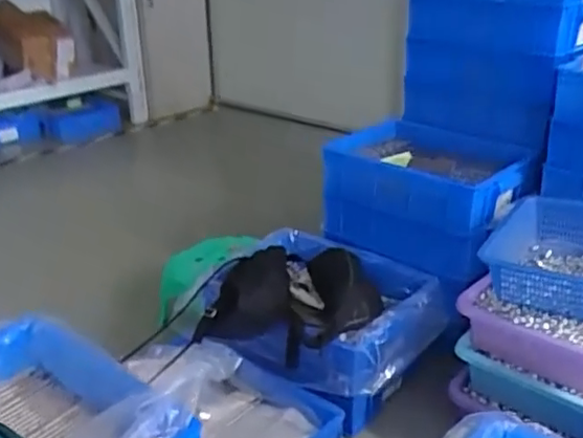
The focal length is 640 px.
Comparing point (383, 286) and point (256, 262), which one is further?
point (383, 286)

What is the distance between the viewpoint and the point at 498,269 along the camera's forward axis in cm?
109.5

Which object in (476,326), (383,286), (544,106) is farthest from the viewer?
(383,286)

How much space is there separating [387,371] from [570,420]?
311mm

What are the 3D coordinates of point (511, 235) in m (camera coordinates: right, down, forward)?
(0.436, 0.032, 1.254)

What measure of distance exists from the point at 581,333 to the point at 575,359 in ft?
0.163

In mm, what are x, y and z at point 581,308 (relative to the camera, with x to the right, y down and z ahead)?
(469, 145, 1016)

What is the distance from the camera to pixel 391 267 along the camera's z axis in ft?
4.610

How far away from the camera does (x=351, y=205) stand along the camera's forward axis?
1.454 m

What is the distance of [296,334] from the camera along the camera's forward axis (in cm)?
115.1

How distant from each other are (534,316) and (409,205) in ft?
1.292

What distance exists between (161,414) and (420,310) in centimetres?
63.2

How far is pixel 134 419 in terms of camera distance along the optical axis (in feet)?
2.590

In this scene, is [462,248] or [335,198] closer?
[462,248]

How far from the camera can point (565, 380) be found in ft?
3.336

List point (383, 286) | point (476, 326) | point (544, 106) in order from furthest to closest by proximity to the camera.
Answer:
point (383, 286) > point (544, 106) > point (476, 326)

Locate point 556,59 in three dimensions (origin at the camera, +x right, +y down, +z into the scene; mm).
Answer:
(533, -321, 1267)

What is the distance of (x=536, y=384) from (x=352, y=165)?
0.626m

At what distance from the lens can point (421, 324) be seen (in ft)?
4.187

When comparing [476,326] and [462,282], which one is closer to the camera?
[476,326]

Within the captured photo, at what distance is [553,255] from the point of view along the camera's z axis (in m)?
1.201

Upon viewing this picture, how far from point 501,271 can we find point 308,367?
1.305ft

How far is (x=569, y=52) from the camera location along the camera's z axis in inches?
51.08
